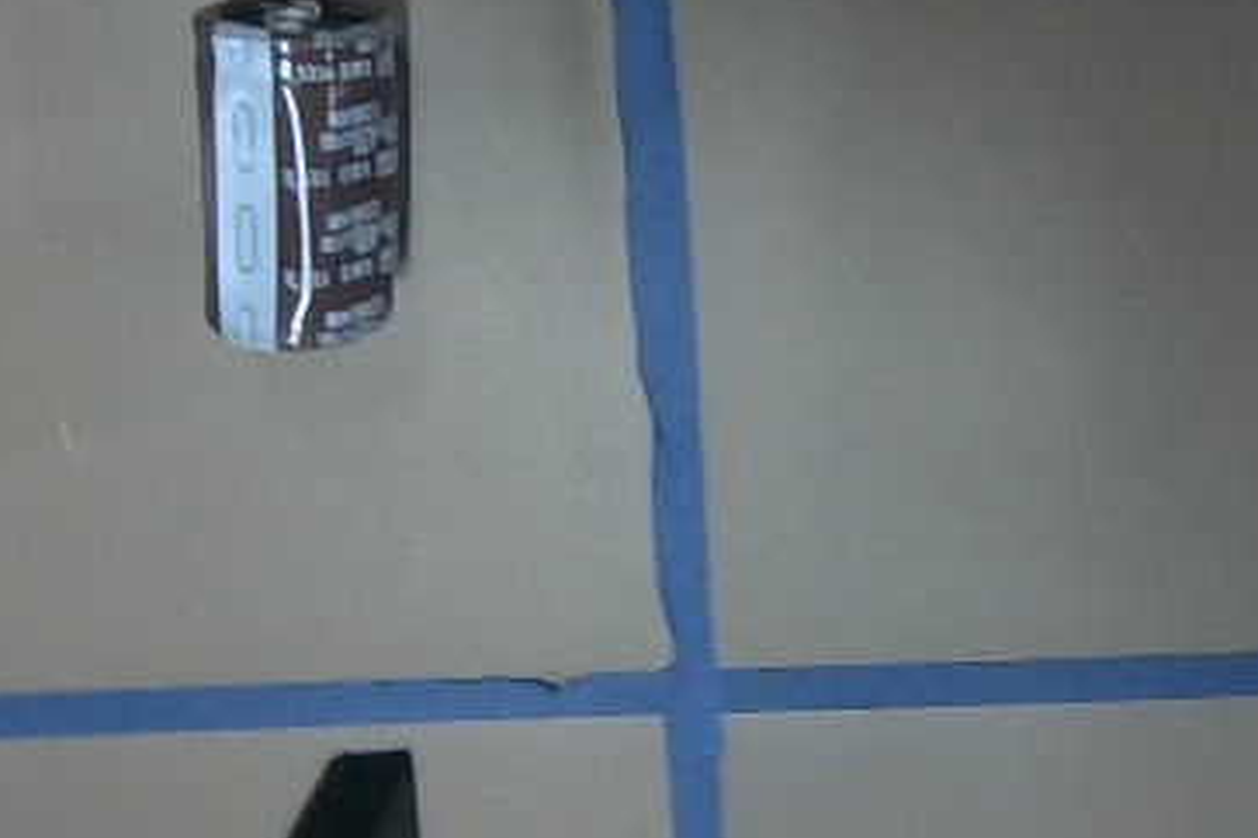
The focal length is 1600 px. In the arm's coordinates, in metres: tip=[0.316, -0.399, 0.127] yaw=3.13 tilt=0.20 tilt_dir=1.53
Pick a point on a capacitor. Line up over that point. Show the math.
Capacitor: pixel (299, 77)
Spot straight below the gripper: (843, 314)
Offset right in the picture ≈ -0.083 m
Offset up in the picture ≈ 0.050 m
Picture right, in the arm's axes = (cos(yaw), sin(yaw)) = (cos(3.13), sin(3.13)) = (-1.000, 0.012)
Picture up, in the arm's axes = (-sin(yaw), cos(yaw)) = (-0.012, -1.000)
Move = offset right · picture right + offset up · picture up = -0.083 · (-1.000, 0.012) + 0.050 · (-0.012, -1.000) = (0.082, -0.051) m
New position = tip + move = (0.316, -0.399) + (0.082, -0.051) = (0.398, -0.450) m
Length of the move = √(0.082² + (-0.051)²) = 0.097 m
Lined up to begin with (within 0.02 m)? 0.097 ≥ 0.02, so no
